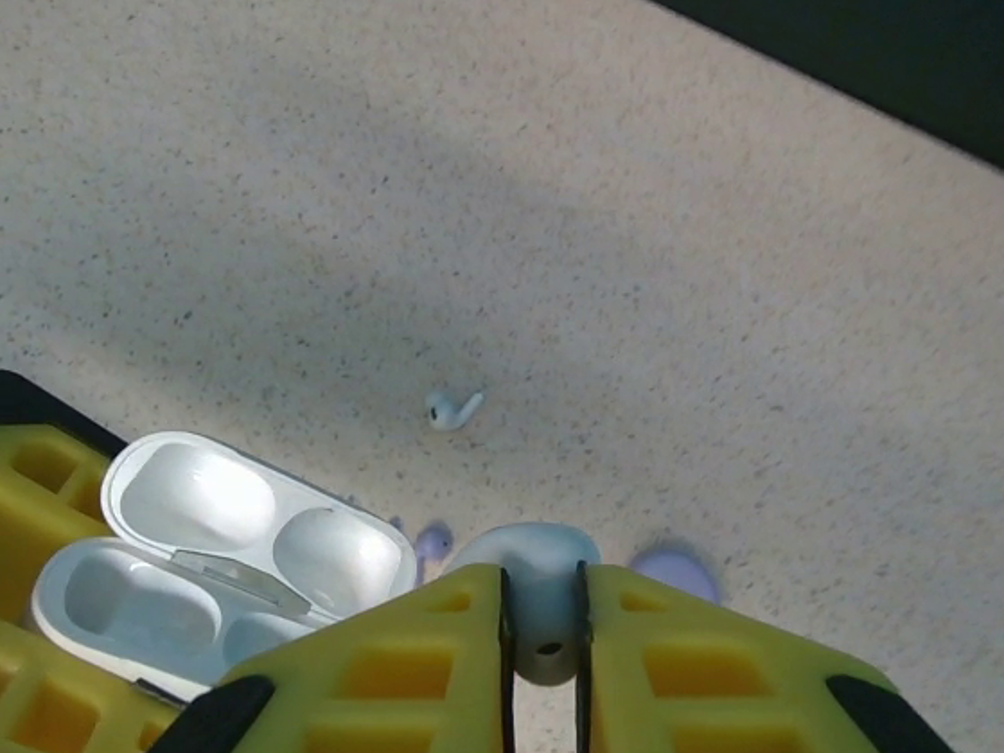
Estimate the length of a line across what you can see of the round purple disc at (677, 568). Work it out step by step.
Actual size ≈ 3.9 cm
Edges: (640, 554), (717, 584)
Size in pixels = √((717 - 640)² + (584 - 554)²) = 83 px
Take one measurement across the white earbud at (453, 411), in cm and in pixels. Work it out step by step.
Actual size ≈ 2.5 cm
Edges: (428, 411), (476, 411)
Size in pixels = 476 - 428 = 48 px
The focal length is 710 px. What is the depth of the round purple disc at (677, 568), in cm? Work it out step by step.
Distance from the camera = focal length × actual size / size in pixels = 710 × 3.9 / 83 = 33.4 cm
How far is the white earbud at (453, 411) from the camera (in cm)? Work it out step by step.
Distance from the camera = focal length × actual size / size in pixels = 710 × 2.5 / 48 = 37.0 cm
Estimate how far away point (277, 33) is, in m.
0.480
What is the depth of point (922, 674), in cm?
35.4
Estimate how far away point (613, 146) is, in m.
0.482
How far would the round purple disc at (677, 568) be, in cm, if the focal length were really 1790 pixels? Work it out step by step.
Distance from the camera = focal length × actual size / size in pixels = 1790 × 3.9 / 83 = 84.1 cm
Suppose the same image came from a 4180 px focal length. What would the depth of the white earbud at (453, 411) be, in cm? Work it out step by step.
Distance from the camera = focal length × actual size / size in pixels = 4180 × 2.5 / 48 = 217.7 cm
